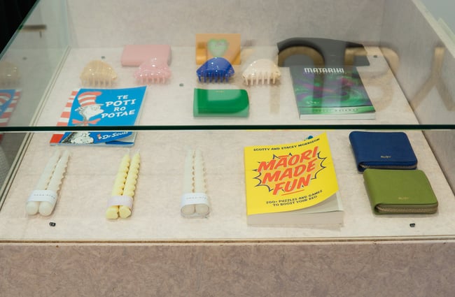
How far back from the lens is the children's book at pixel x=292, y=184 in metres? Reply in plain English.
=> About 1.58m.
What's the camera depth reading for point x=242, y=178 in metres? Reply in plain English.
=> 1.63m.
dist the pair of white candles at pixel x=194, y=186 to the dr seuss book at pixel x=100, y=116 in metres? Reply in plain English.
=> About 0.27m, straight-line.
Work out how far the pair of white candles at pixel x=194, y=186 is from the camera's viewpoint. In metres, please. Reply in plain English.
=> Close to 1.58m.
